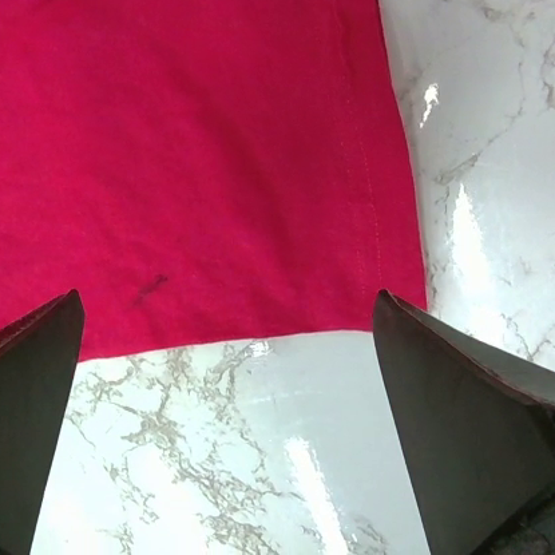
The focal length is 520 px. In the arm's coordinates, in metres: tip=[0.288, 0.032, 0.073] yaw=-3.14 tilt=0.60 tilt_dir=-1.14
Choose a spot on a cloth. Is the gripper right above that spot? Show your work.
Cloth: at (134, 110)
Where the gripper would land: (269, 239)
Offset right in the image ≈ -0.054 m
Offset up in the image ≈ 0.049 m
Image right, in the arm's axes = (cos(yaw), sin(yaw)) = (cos(-3.14), sin(-3.14)) = (-1.000, -0.002)
Image up, in the arm's axes = (-sin(yaw), cos(yaw)) = (0.002, -1.000)
Move = offset right × image right + offset up × image up = -0.054 × (-1.000, -0.002) + 0.049 × (0.002, -1.000) = (0.054, -0.049) m
New position = tip + move = (0.288, 0.032) + (0.054, -0.049) = (0.342, -0.017) m
Length of the move = √(0.054² + (-0.049)²) = 0.073 m
Lined up (within 0.02 m)? 0.073 ≥ 0.02, so no
